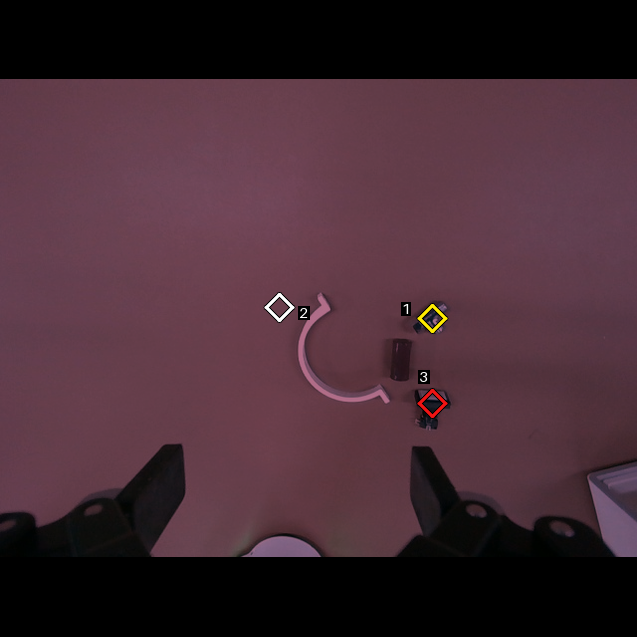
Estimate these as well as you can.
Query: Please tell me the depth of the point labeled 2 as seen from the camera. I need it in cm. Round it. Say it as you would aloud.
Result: sixty-one centimetres
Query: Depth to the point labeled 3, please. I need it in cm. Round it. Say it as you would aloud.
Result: fifty-nine centimetres
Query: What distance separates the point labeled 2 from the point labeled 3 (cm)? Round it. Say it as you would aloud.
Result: twenty-eight centimetres
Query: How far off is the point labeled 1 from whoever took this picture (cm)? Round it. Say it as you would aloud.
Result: fifty-seven centimetres
